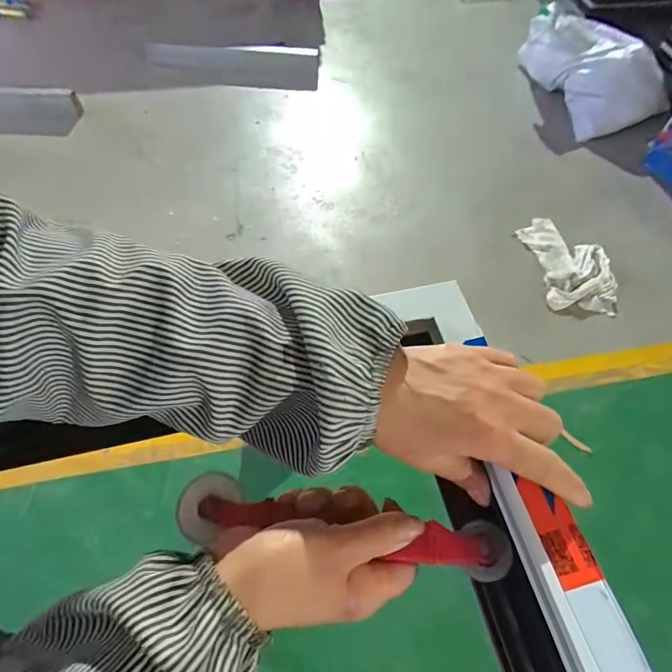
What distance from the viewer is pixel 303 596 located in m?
0.214

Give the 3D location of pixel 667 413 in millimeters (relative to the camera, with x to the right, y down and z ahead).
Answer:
(937, 218, 1195)

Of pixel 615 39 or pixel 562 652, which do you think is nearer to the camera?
pixel 562 652

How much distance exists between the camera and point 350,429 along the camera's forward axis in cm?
23.0

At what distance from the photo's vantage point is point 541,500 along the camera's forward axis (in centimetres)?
23.9

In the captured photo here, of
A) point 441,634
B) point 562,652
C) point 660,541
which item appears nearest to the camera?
point 562,652

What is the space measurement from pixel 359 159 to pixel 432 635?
1.710 metres

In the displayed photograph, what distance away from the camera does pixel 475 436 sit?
0.231 meters

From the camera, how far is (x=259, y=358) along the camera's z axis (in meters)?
0.254

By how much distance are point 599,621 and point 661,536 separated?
122.6 cm

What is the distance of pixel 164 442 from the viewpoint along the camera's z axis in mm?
1136

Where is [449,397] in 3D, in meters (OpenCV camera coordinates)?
(0.063, 0.034, 0.234)

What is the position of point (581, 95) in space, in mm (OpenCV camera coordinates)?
(1118, -1095, 1927)

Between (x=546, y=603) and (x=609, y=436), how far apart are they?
1.154 meters

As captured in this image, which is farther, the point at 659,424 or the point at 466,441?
the point at 659,424

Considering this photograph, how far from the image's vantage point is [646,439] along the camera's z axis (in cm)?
116.5

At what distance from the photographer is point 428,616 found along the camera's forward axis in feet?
2.898

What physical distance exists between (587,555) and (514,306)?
1.333 meters

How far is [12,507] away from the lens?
107.7cm

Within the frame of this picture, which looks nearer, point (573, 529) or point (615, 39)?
point (573, 529)

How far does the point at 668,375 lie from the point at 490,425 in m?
1.401

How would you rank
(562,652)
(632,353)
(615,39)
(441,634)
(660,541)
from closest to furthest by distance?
(562,652), (441,634), (660,541), (632,353), (615,39)

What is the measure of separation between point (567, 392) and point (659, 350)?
16.38 inches
